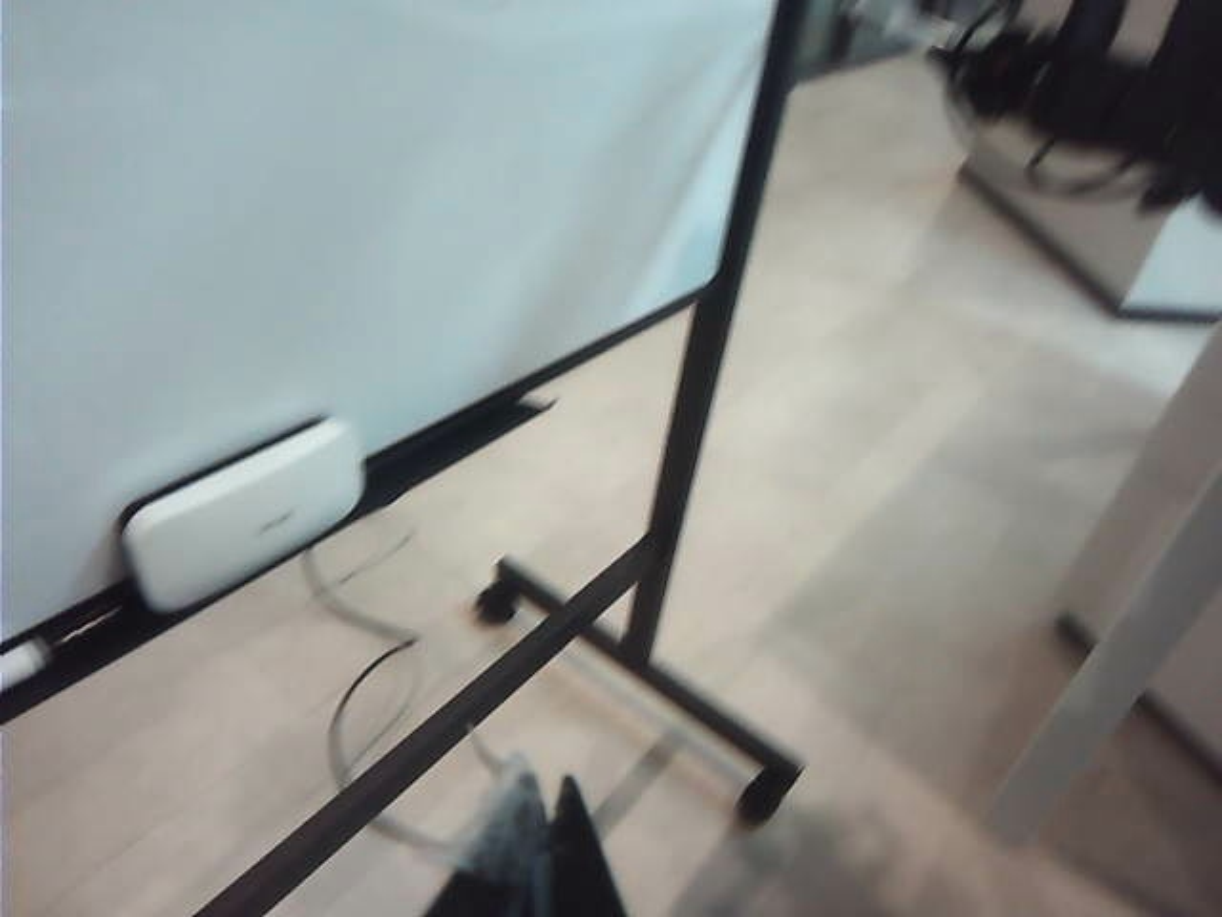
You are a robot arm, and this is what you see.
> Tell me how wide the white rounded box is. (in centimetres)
Something like 6.2 cm.
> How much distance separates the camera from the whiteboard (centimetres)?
Roughly 44.7 cm.
